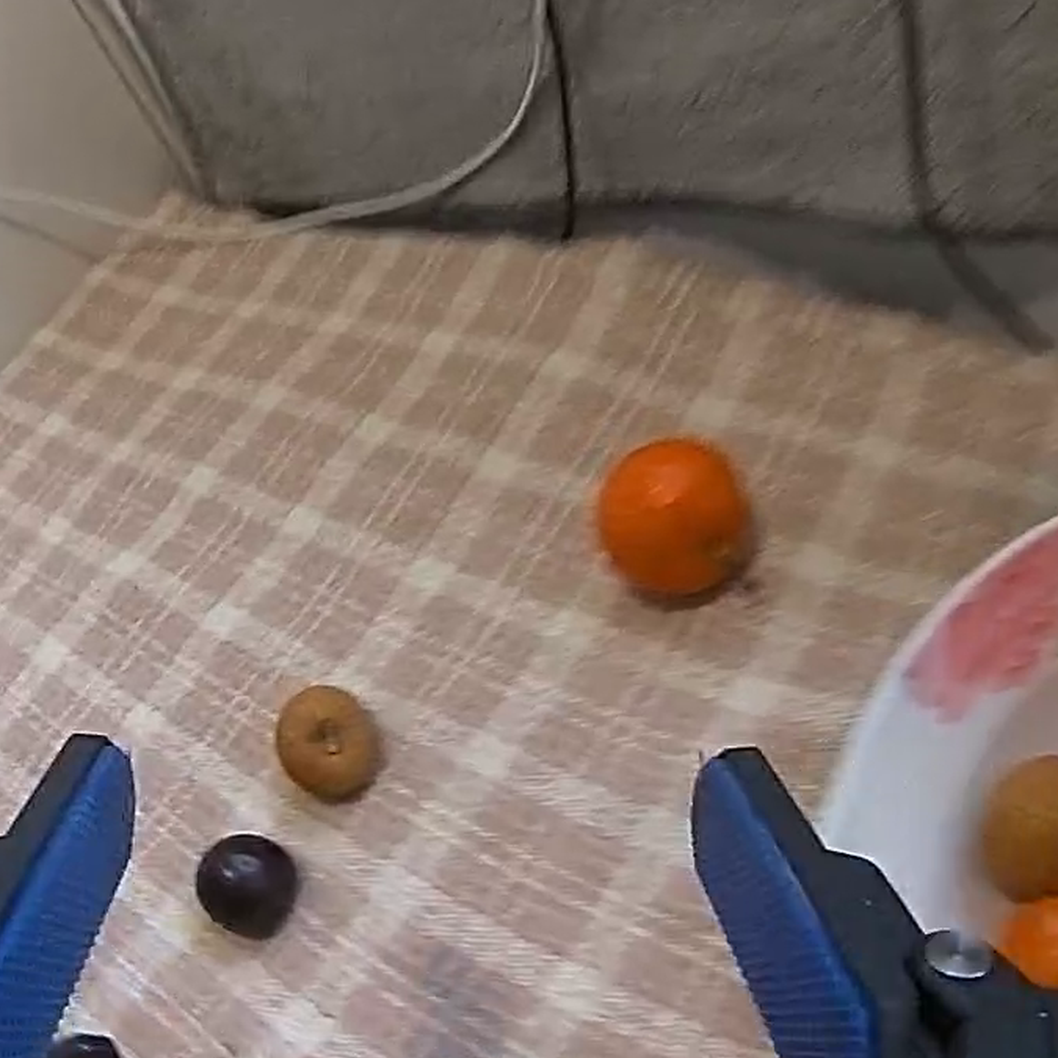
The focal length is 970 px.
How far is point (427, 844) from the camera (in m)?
0.22
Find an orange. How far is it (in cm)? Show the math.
Pixel: (673, 503)
Endpoints: (654, 443), (692, 596)
Span in pixels = sqrt((692 - 654)**2 + (596 - 443)**2) = 158 px
Physical span ~ 3.7 cm
Depth = focal length * physical span / span in pixels = 970 * 3.7 / 158 = 22.7 cm
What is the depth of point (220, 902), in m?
0.21
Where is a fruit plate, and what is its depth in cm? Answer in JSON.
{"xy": [1029, 659], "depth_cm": 16.4}
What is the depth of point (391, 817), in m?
0.23
